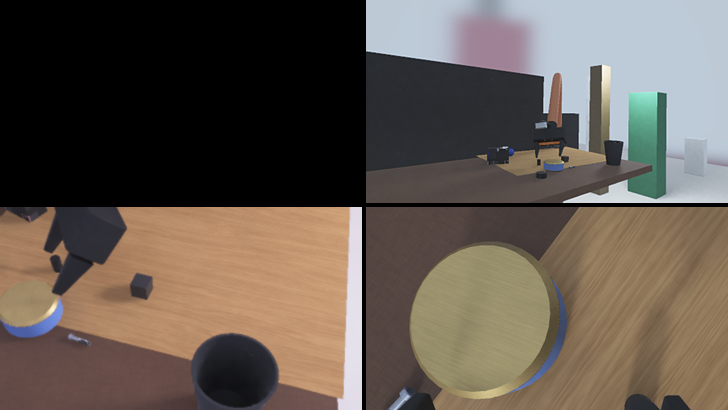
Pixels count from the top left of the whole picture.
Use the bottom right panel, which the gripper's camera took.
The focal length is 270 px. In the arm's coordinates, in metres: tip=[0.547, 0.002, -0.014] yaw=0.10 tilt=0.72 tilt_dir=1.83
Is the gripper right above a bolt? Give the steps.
Bolt: at (394, 407)
Spot straight below the gripper: (561, 392)
Gap right in the picture ≈ -0.105 m
Gap up in the picture ≈ -0.011 m
Picture right, in the arm's axes = (cos(yaw), sin(yaw)) = (cos(0.10), sin(0.10)) = (0.995, 0.100)
Picture up, in the arm's axes = (-sin(yaw), cos(yaw)) = (-0.100, 0.995)
Move = gap right × picture right + gap up × picture up = -0.105 × (0.995, 0.100) + (-0.011) × (-0.100, 0.995) = (-0.103, -0.021) m
Goal = tip + move = (0.547, 0.002) + (-0.103, -0.021) = (0.444, -0.019) m
Length of the move = √((-0.103)² + (-0.021)²) = 0.105 m
Lined up (within 0.02 m)? 0.105 ≥ 0.02, so no
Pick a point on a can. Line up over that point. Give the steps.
Can: at (486, 320)
Spot straight below the gripper: (561, 392)
Gap right in the picture ≈ -0.033 m
Gap up in the picture ≈ 0.039 m
Picture right, in the arm's axes = (cos(yaw), sin(yaw)) = (cos(0.10), sin(0.10)) = (0.995, 0.100)
Picture up, in the arm's axes = (-sin(yaw), cos(yaw)) = (-0.100, 0.995)
Move = gap right × picture right + gap up × picture up = -0.033 × (0.995, 0.100) + 0.039 × (-0.100, 0.995) = (-0.037, 0.036) m
Goal = tip + move = (0.547, 0.002) + (-0.037, 0.036) = (0.510, 0.038) m
Length of the move = √((-0.037)² + 0.036²) = 0.052 m
Lined up already (within 0.02 m)? 0.052 ≥ 0.02, so no
